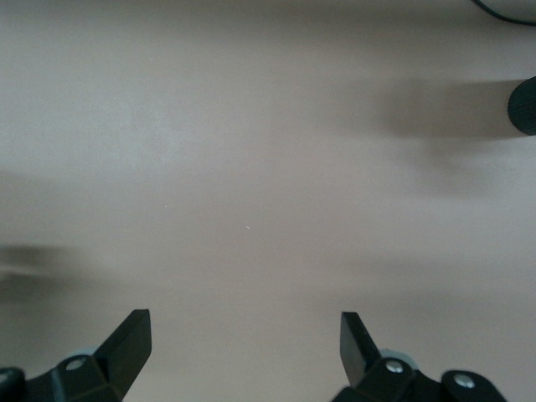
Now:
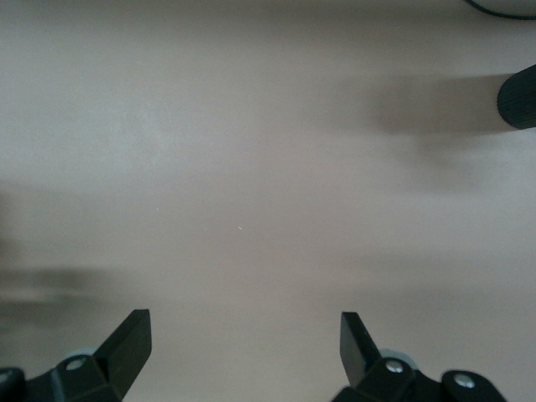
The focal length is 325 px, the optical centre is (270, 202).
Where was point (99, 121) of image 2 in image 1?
[109, 117]
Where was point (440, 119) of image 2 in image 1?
[451, 123]
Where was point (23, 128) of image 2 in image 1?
[33, 122]
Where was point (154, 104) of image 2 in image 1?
[165, 101]
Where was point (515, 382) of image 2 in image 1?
[519, 388]
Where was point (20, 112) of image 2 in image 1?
[31, 106]
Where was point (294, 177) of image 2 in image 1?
[303, 177]
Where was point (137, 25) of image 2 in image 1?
[151, 22]
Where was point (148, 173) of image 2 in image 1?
[157, 170]
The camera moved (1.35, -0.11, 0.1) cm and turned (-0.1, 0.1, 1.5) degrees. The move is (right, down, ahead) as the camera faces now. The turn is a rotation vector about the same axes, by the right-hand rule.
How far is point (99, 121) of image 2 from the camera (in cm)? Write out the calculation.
Match in image 1: (109, 117)
Lens distortion: small
Without the rotation = (109, 117) rotated by (0.1, -0.1, -1.5) degrees = (106, 121)
Disparity in x = 106 − 99 = 7 px, too small to triangulate
Estimated depth ≈ 56.2 cm
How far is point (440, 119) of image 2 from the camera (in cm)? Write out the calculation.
Match in image 1: (451, 123)
Lens distortion: small
Without the rotation = (451, 123) rotated by (0.1, -0.1, -1.5) degrees = (448, 118)
Disparity in x = 448 − 440 = 8 px, too small to triangulate
Estimated depth ≈ 54.6 cm
